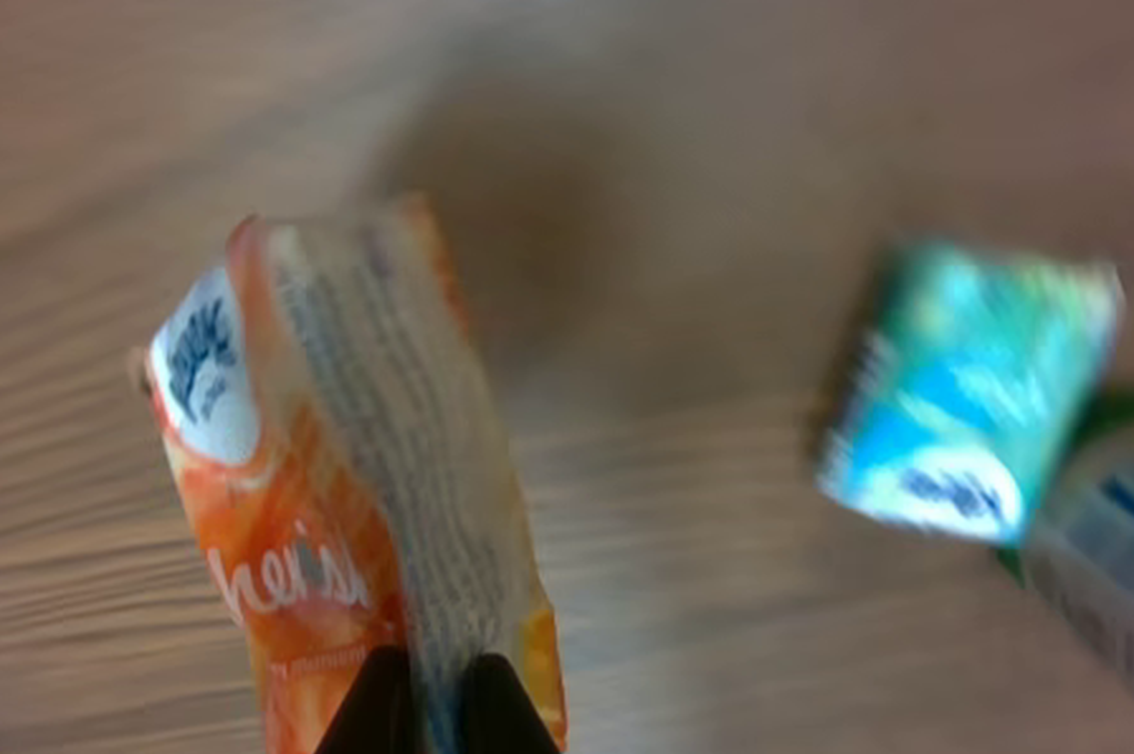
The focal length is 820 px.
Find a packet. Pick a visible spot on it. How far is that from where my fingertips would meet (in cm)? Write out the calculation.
Where the fingertips would meet: pixel (459, 695), depth ≈ 9.5 cm
Packet: pixel (993, 330), depth ≈ 20.1 cm
Forward = object depth - fingertip depth = 20.1 - 9.5 = 10.6 cm
Right of the fingertips ≈ 13.1 cm
Down from the fingertips ≈ -5.1 cm
Straight-line distance = √(forward² + right² + down²) = √(10.6² + 13.1² + (-5.1)²) = 17.6 cm
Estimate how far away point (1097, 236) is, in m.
0.219
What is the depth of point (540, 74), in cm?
21.5
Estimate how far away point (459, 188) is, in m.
0.226
